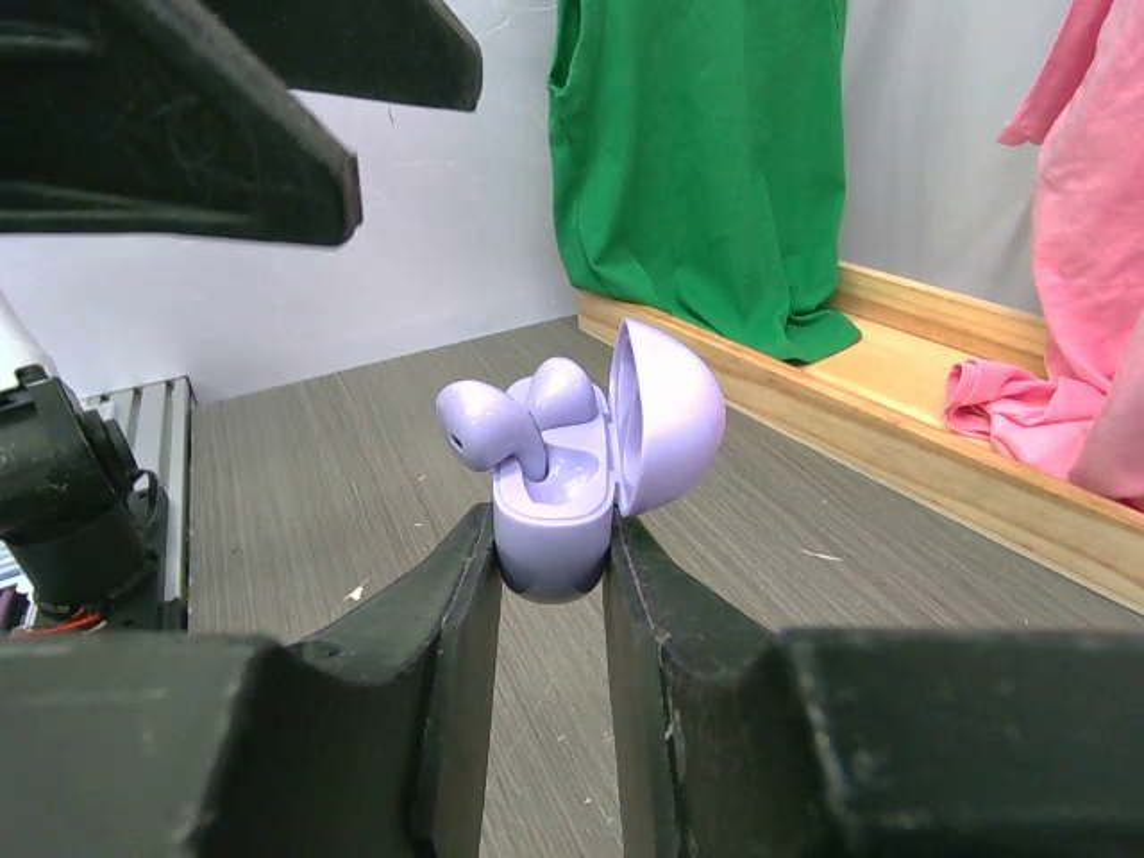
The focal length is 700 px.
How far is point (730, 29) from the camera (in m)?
0.581
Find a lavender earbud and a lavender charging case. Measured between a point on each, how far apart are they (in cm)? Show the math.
Lavender earbud: pixel (487, 424), depth ≈ 10.9 cm
Lavender charging case: pixel (653, 438), depth ≈ 10.6 cm
Offset in the image plane ≈ 2.5 cm
Depth offset = 10.9 - 10.6 = 0.3 cm
Distance = sqrt(offset in the image plane^2 + depth offset^2) = sqrt(2.5^2 + 0.3^2) = 2.5 cm
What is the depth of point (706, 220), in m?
0.659
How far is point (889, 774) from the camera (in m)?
0.030
